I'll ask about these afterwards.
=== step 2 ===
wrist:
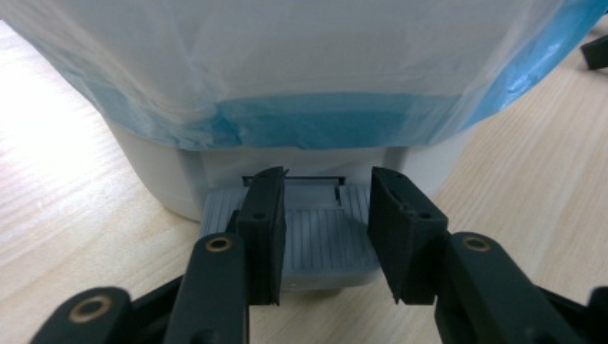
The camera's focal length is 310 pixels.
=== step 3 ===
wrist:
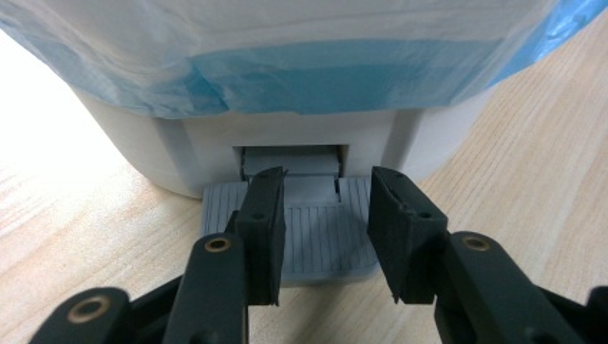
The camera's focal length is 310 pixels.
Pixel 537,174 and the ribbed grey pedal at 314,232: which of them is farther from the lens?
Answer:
Pixel 537,174
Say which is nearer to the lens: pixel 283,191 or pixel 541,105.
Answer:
Pixel 283,191
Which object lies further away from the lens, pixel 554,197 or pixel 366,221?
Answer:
Pixel 554,197
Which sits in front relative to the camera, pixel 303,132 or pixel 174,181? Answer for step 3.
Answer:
Pixel 303,132
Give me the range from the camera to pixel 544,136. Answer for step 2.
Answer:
Roughly 0.200 m
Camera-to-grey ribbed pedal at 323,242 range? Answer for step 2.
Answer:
Roughly 0.095 m
